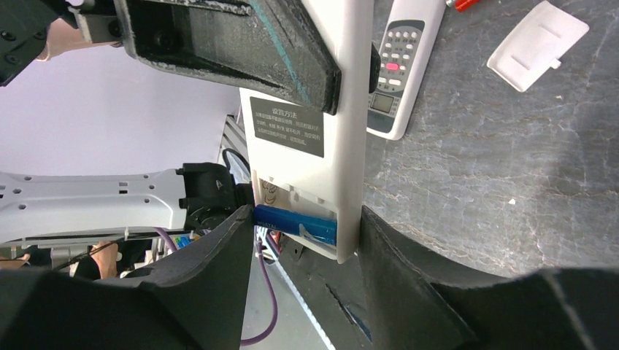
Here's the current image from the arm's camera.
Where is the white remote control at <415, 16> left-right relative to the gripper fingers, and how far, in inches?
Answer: 3.8 to the right
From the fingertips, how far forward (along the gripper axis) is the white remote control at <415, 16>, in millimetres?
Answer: 202
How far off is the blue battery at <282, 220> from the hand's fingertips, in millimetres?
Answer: 15
